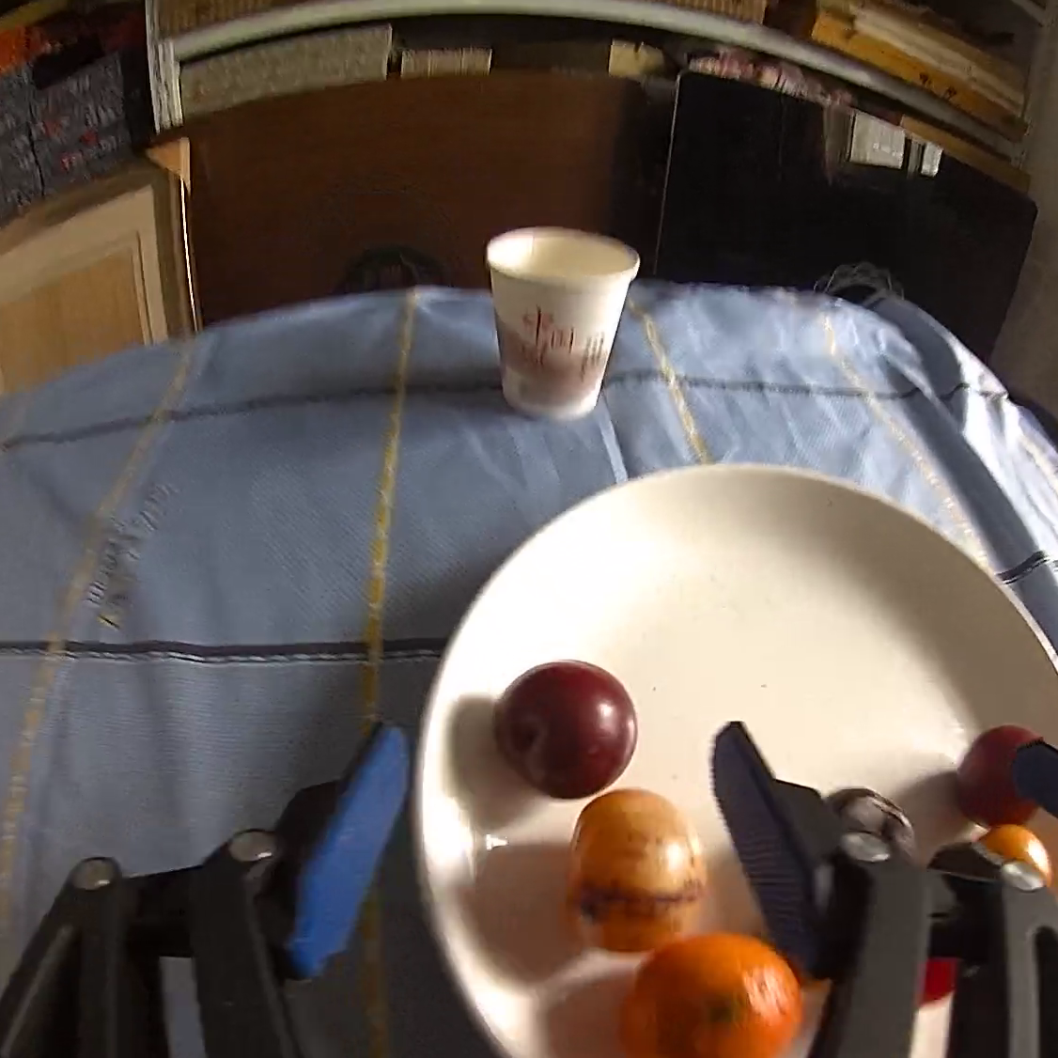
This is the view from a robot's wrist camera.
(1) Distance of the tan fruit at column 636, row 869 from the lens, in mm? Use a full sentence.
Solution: The depth of the tan fruit at column 636, row 869 is 118 mm.
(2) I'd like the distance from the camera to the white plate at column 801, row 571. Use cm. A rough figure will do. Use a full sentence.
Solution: From the lens, the white plate at column 801, row 571 is about 23 cm away.
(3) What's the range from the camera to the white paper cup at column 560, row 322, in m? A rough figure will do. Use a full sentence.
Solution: The white paper cup at column 560, row 322 sits 0.24 m from the camera.
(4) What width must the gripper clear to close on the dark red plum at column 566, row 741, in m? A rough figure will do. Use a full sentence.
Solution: From the image, the width of the dark red plum at column 566, row 741 is estimated at 0.04 m.
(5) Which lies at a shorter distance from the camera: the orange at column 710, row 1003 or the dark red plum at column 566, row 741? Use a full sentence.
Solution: Comparing the orange at column 710, row 1003 with the dark red plum at column 566, row 741, the nearer to the camera is the orange.
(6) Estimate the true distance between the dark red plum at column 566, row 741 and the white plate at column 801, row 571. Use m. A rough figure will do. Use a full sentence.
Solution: From the dark red plum at column 566, row 741 to the white plate at column 801, row 571 it is 0.14 m.
